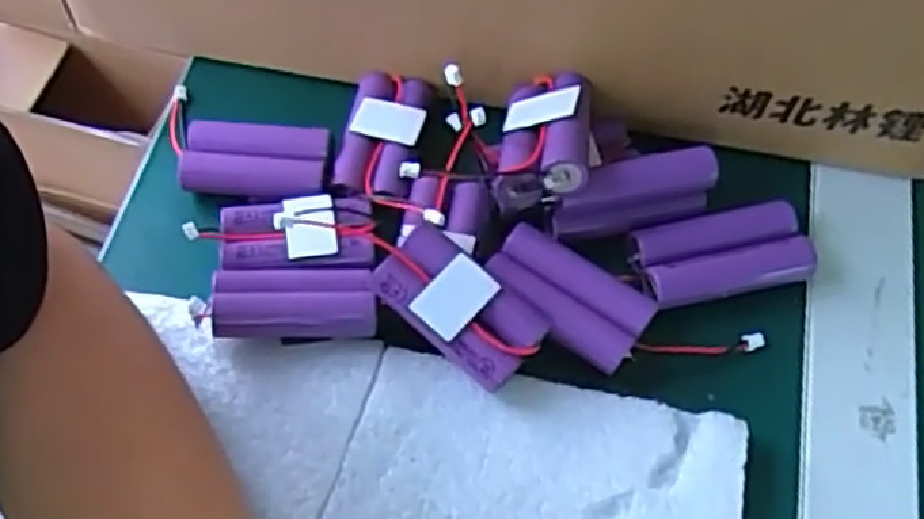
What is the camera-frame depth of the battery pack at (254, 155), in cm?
41.5
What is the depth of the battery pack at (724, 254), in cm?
37.7
